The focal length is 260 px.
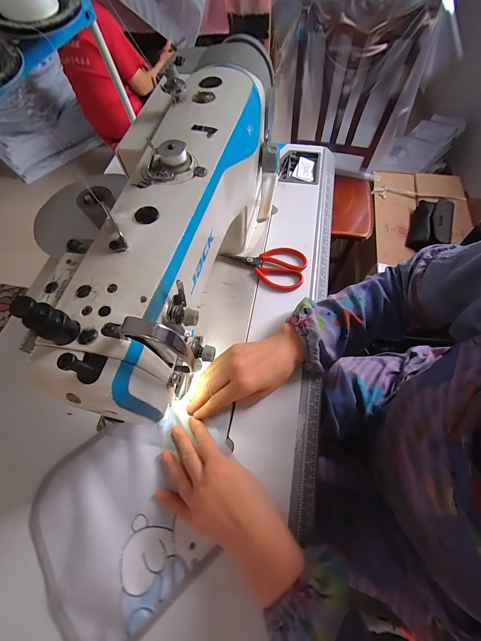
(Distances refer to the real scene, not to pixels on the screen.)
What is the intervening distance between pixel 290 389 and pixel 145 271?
0.866ft

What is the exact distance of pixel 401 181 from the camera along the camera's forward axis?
1059 mm

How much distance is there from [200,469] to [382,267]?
0.901 m

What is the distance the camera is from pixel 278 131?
115.5 cm

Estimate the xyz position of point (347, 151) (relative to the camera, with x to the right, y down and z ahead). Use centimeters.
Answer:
(44.3, -70.1, 105.2)

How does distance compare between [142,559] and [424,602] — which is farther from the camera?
[424,602]

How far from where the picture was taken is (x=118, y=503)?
0.325 metres

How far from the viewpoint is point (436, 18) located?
2.203 feet

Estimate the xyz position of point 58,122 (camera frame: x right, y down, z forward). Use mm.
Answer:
(-1203, -1311, 1719)

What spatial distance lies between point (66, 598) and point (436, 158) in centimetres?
208.9

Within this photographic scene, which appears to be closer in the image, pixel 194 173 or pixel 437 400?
pixel 194 173

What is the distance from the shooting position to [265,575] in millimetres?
250

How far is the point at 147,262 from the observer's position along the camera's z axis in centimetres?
20.6

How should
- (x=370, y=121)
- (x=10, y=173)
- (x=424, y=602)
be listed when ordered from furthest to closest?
1. (x=10, y=173)
2. (x=370, y=121)
3. (x=424, y=602)

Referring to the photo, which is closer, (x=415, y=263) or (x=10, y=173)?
(x=415, y=263)

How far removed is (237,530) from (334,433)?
0.944 ft

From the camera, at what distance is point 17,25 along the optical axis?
34.3 centimetres

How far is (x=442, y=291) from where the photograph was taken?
1.048 feet

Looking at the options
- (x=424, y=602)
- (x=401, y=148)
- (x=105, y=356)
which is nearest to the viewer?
(x=105, y=356)

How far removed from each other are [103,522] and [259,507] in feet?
0.640

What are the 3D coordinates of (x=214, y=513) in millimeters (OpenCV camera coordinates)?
(-27, 200, 272)

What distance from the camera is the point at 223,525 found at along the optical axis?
0.877ft

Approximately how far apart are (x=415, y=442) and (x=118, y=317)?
344mm
